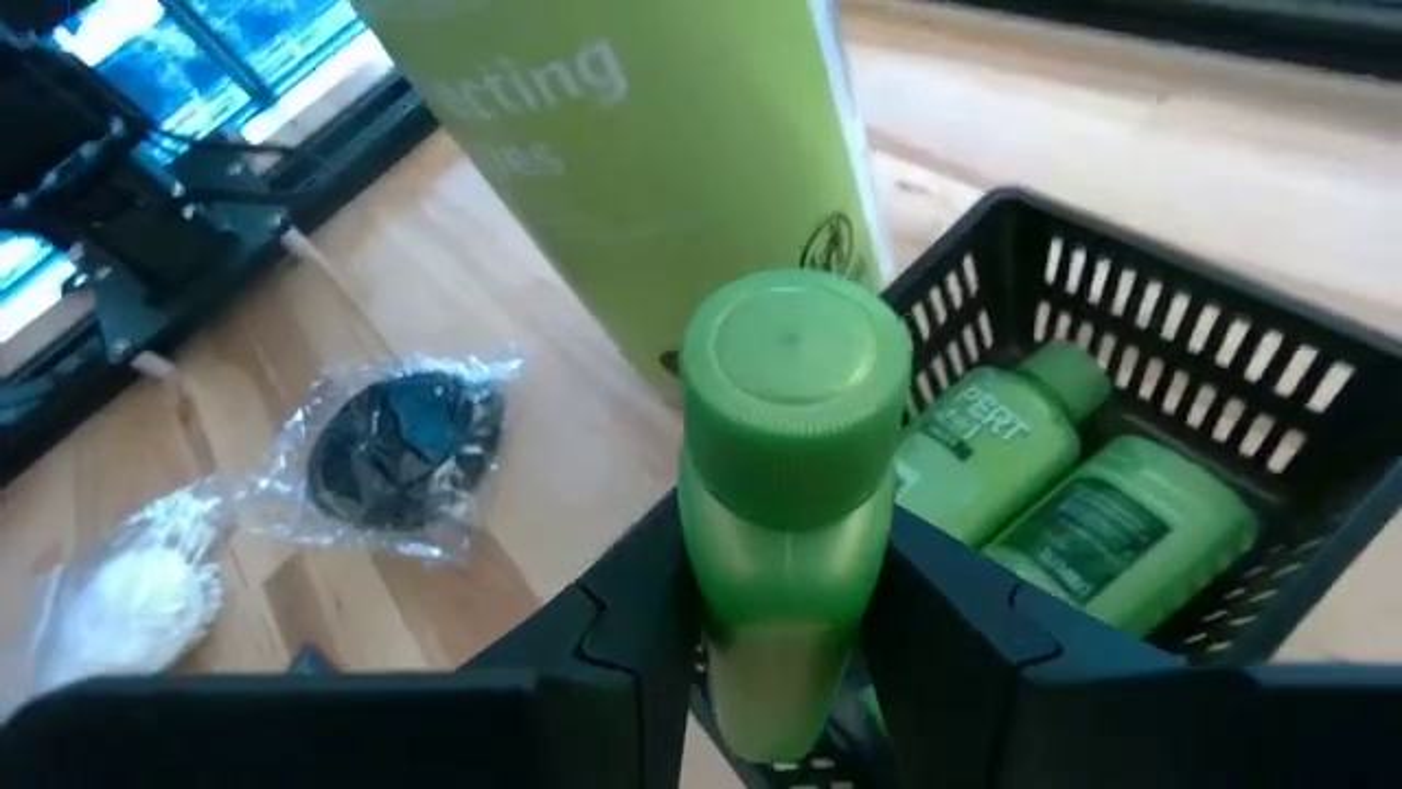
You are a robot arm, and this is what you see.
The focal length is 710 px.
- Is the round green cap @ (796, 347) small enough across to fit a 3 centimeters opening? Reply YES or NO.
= YES
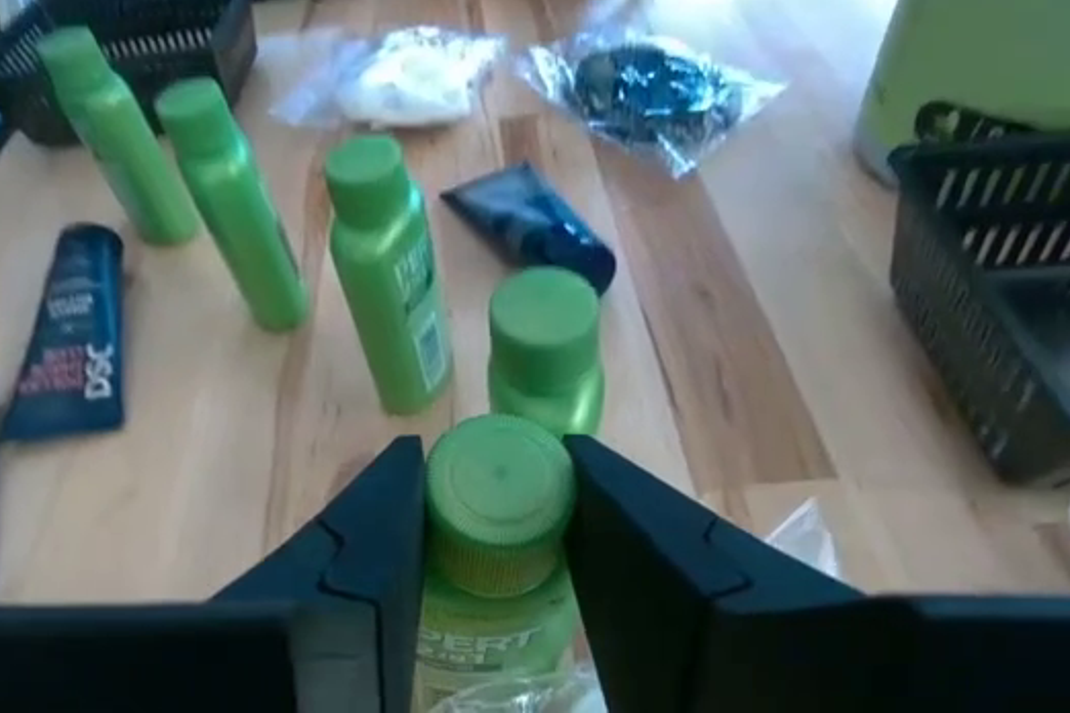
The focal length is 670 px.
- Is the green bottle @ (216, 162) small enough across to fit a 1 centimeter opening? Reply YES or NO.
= NO
